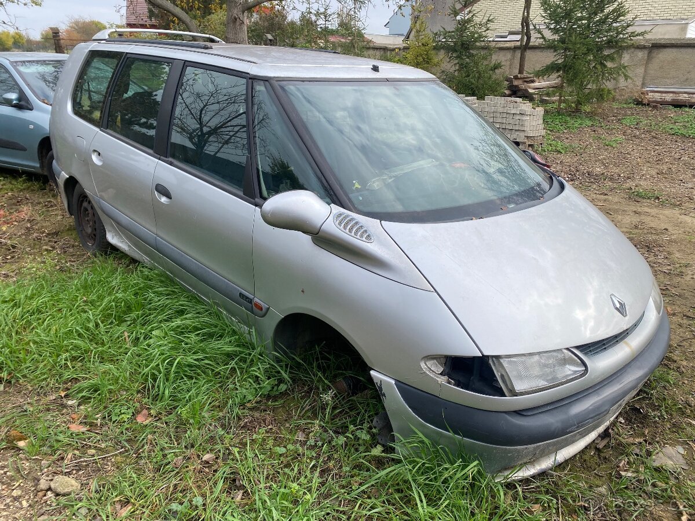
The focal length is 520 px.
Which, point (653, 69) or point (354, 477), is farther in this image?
point (653, 69)

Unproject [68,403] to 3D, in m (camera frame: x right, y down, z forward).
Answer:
(-1.49, 0.76, 2.77)

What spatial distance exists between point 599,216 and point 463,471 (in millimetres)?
1610

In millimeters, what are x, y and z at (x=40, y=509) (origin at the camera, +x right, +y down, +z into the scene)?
(-1296, 1049, 2191)

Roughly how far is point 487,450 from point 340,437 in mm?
735

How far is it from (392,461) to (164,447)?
1.07 m

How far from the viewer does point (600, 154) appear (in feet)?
29.9

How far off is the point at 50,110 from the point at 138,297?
13.5 feet

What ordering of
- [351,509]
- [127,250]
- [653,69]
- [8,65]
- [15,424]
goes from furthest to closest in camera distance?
[653,69], [8,65], [127,250], [15,424], [351,509]

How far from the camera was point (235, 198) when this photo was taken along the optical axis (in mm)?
2721

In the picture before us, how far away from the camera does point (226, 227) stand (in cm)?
276

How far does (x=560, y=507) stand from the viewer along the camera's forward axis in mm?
2156

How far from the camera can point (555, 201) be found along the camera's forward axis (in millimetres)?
2738

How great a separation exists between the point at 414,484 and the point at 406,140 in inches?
66.6

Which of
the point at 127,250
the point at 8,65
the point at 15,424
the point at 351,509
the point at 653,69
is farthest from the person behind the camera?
the point at 653,69

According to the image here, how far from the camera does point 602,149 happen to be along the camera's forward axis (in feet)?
31.0

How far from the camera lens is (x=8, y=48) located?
60.0 ft

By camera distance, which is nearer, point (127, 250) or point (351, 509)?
point (351, 509)

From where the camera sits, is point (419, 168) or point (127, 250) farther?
point (127, 250)

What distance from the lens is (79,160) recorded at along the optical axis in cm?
402

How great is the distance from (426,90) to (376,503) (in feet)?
7.63

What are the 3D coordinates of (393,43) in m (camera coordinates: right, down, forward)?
(2.18, -10.25, 24.56)

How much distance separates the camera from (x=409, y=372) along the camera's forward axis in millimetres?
2016
